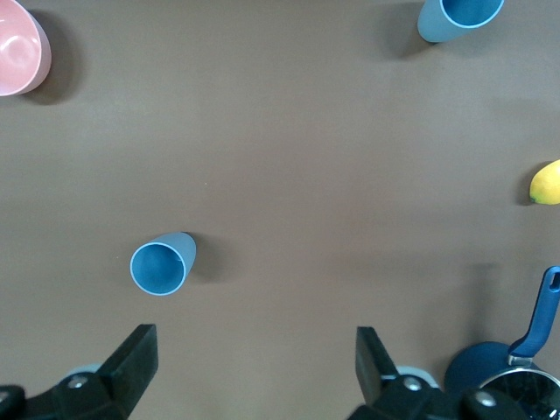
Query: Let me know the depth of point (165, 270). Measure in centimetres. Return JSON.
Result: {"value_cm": 52.9}
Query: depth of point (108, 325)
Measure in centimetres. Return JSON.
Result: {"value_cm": 60.0}
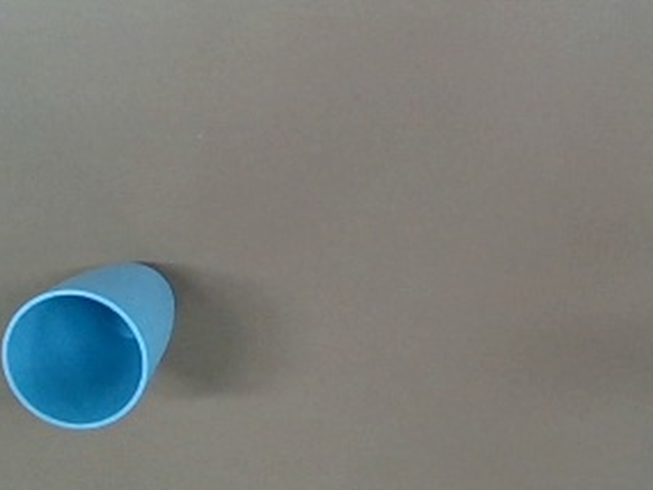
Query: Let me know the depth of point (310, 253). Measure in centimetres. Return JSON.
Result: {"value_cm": 56.5}
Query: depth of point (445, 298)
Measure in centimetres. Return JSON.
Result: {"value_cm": 56.3}
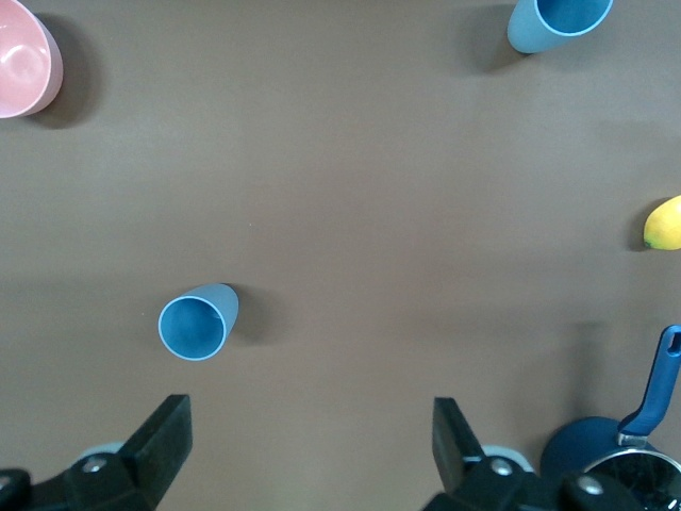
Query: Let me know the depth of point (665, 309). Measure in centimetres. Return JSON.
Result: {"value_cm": 56.0}
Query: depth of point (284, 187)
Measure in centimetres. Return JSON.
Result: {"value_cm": 53.8}
